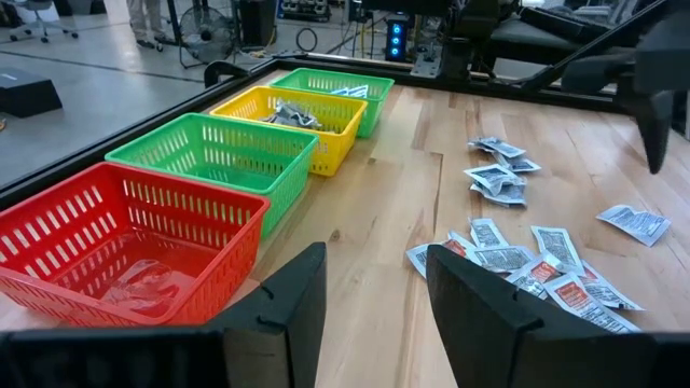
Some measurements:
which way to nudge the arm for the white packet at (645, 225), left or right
right

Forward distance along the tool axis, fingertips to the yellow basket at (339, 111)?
0.37 m

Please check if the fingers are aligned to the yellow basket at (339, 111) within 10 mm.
no

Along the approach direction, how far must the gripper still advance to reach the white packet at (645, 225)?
0.22 m

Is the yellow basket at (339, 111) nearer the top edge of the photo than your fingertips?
yes

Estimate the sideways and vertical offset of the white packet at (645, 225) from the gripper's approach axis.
right by 0.28 m; down by 0.09 m

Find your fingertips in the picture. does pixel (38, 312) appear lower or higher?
lower

